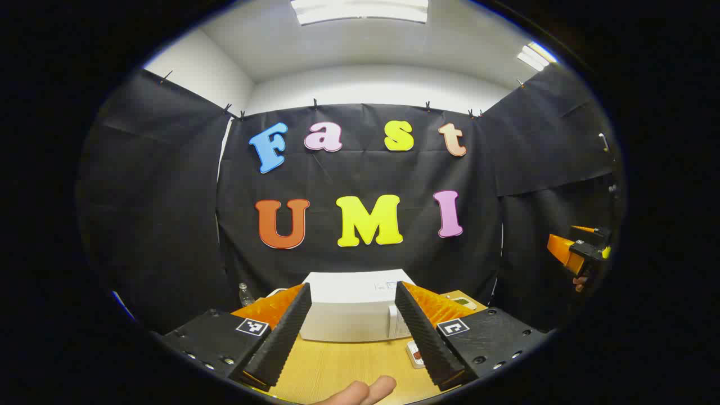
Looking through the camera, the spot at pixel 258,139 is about 98.9 cm away.
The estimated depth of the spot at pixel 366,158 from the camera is 101.8 cm.
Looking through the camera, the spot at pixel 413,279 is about 90.3 cm away.
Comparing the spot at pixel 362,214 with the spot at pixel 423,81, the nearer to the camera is the spot at pixel 362,214.
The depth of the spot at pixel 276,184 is 96.4 cm.
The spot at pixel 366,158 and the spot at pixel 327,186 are 29.3 cm apart.
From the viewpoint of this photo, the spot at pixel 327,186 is 98.8 cm away.
